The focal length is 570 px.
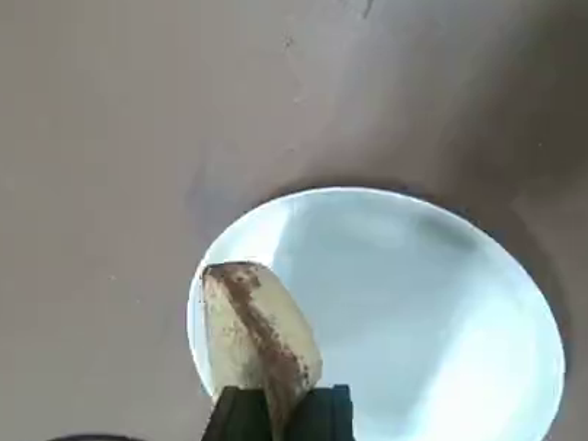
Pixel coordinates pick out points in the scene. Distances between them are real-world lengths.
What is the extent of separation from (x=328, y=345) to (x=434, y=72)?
0.147 m

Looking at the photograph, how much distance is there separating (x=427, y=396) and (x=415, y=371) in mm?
16

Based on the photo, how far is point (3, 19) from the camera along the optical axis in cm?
27.8

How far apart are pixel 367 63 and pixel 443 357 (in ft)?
0.476

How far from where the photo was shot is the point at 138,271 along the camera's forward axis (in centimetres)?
31.9

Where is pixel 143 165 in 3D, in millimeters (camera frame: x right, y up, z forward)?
(-75, 28, 288)

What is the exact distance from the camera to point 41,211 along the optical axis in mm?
323

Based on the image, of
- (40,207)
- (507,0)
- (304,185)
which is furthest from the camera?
(40,207)

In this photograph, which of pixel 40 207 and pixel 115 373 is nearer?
pixel 40 207

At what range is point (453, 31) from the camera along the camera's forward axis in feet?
0.706

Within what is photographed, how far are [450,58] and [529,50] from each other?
29mm

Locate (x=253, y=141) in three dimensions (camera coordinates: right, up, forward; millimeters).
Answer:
(-18, 36, 262)

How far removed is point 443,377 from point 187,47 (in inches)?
7.85

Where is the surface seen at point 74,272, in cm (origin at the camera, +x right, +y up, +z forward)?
(-12.8, -3.1, 33.6)

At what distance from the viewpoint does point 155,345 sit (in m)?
0.340

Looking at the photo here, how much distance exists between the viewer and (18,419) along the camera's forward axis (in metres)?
0.418

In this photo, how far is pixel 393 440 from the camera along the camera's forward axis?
0.300 m

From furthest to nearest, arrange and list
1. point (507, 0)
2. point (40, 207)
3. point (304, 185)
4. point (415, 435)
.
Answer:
1. point (40, 207)
2. point (415, 435)
3. point (304, 185)
4. point (507, 0)

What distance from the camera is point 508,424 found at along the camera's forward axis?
271mm

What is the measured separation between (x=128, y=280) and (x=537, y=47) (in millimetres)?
240

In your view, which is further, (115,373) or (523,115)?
(115,373)

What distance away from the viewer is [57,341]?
1.202 feet

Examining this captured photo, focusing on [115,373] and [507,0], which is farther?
[115,373]
